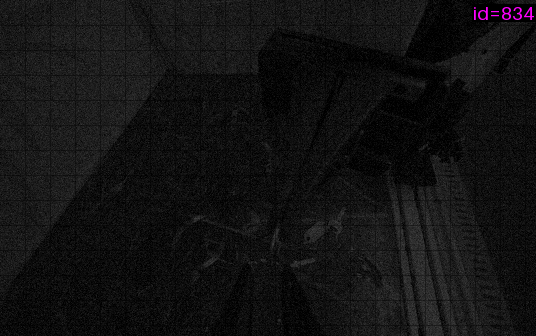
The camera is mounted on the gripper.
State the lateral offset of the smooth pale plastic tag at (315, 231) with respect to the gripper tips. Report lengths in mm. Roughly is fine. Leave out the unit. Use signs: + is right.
92
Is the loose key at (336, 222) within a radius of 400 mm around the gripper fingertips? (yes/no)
yes
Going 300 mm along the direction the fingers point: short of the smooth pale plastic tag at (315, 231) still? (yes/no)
no
